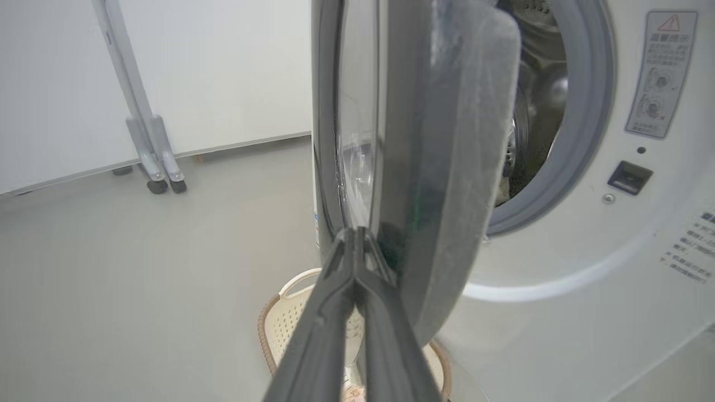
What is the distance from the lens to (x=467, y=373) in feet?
1.29

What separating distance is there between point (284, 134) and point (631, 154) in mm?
1248

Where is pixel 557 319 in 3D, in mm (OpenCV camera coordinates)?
(196, 119, 268)

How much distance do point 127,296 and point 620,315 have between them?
34.14 inches

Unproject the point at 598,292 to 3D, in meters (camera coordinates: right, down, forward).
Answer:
(0.209, 0.082, 0.234)

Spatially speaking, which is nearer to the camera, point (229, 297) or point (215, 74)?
point (229, 297)

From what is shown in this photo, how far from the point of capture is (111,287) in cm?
64.2

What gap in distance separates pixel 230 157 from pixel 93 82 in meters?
0.54

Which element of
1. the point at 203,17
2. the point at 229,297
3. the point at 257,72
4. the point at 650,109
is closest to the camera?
the point at 650,109

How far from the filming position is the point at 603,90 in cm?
20.3

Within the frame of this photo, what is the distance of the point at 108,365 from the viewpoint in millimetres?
494

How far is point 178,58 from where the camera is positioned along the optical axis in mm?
921

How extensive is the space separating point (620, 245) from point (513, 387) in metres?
0.22

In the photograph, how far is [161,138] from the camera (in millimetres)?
1021

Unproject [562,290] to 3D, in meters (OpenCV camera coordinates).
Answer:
(0.199, 0.089, 0.264)

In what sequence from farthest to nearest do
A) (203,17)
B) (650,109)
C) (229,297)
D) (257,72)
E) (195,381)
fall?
(257,72) → (203,17) → (229,297) → (195,381) → (650,109)

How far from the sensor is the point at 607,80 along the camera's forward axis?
0.20 m

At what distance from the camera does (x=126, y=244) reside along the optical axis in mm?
768

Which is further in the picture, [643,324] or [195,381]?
[195,381]

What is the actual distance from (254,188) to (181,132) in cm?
35.4

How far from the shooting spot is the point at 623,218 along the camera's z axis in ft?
0.70

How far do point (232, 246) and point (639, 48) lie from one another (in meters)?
0.86

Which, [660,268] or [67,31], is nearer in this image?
[660,268]
